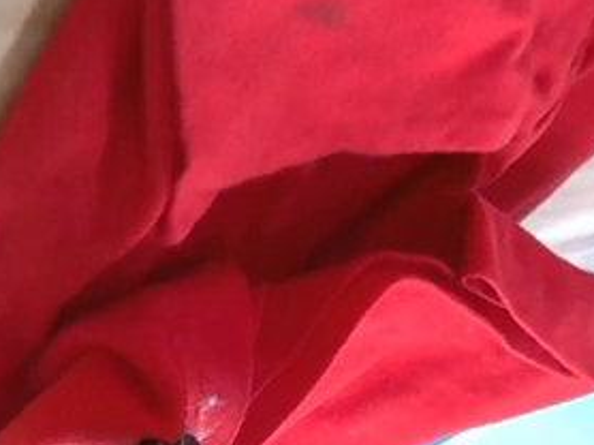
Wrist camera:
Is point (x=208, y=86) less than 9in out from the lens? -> yes
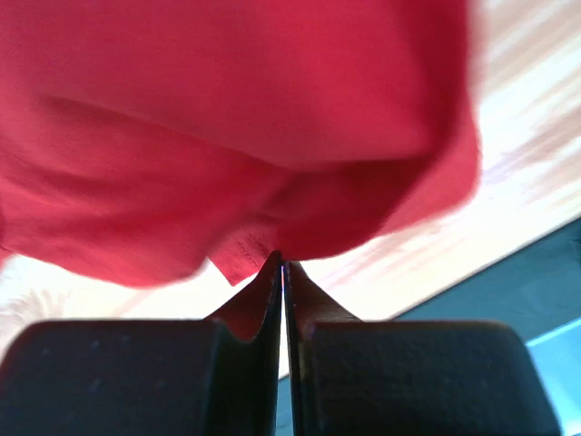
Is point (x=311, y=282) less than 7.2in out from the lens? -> yes
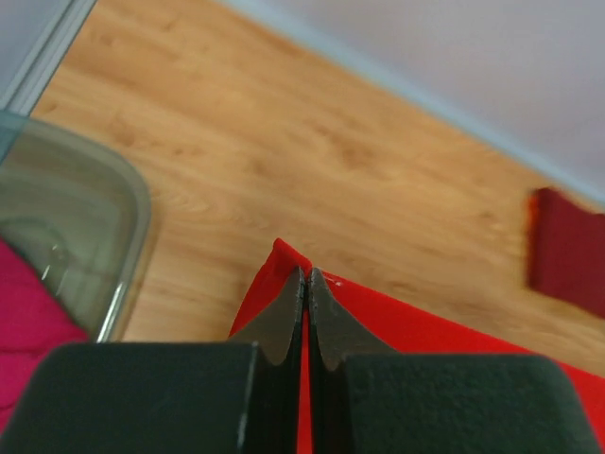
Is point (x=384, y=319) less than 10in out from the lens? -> yes
